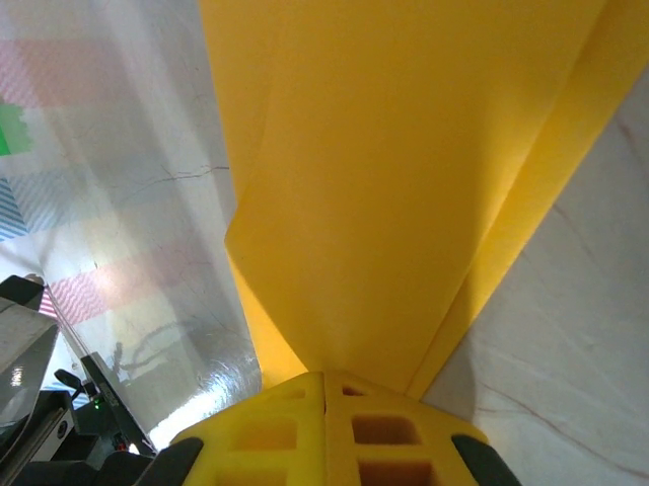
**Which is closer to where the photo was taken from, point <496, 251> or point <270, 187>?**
Point <496, 251>

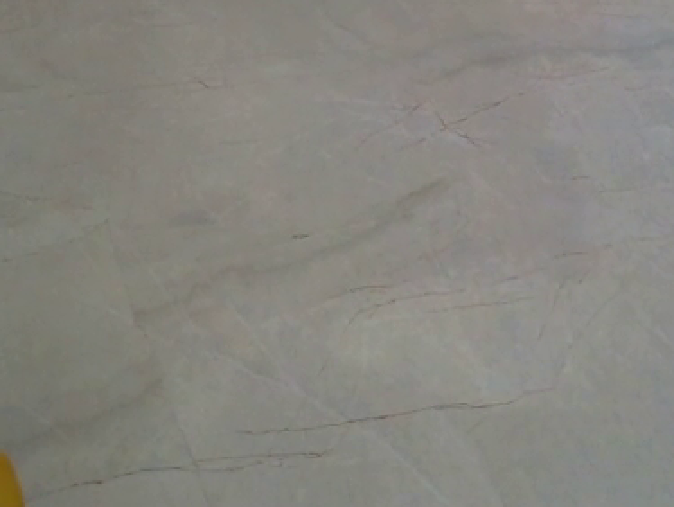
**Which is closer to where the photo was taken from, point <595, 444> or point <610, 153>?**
Point <595, 444>

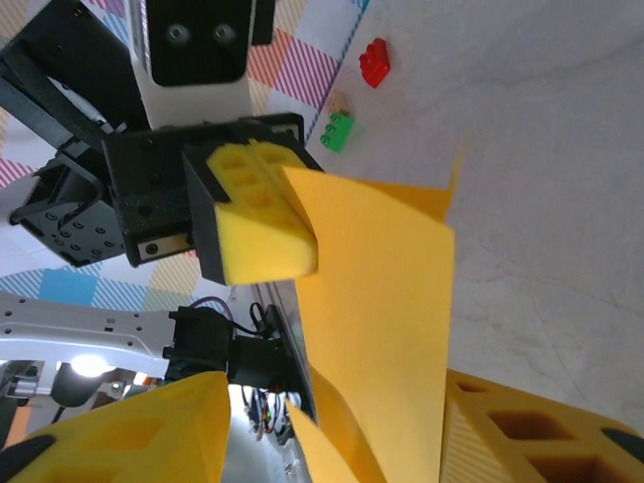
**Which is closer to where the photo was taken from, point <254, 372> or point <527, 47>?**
Point <527, 47>

